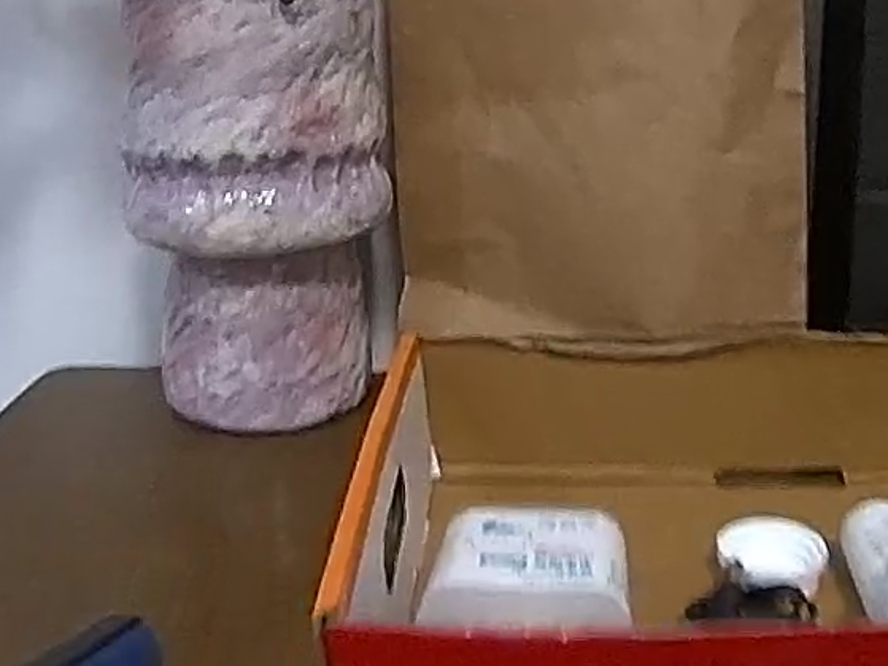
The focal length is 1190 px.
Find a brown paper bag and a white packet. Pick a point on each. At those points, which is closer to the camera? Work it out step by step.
Brown paper bag: pixel (594, 99), depth ≈ 56.8 cm
White packet: pixel (531, 568), depth ≈ 37.0 cm
Depths: 37.0 < 56.8
Answer: white packet
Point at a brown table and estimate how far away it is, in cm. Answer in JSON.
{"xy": [169, 542], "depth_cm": 47.5}
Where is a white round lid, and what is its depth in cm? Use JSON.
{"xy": [771, 547], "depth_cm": 43.4}
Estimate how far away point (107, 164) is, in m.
0.658
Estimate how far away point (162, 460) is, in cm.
54.9
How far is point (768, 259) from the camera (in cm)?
57.8
